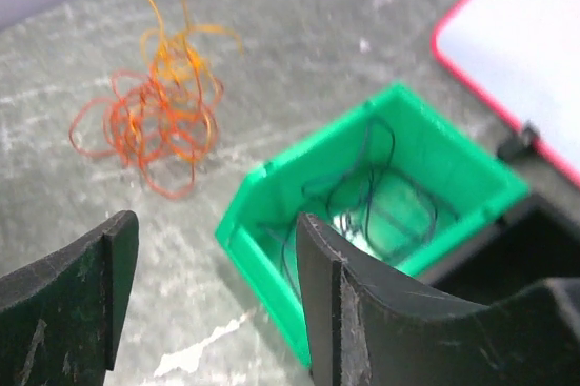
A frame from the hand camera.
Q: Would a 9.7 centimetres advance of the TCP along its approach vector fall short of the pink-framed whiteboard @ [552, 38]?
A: yes
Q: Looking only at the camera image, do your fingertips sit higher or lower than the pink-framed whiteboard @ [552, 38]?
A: The fingertips are lower in the camera image.
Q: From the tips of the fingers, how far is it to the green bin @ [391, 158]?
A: Something like 0.277 metres.
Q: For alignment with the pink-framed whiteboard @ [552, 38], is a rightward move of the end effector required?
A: yes
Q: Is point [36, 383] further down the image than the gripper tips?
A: Yes.
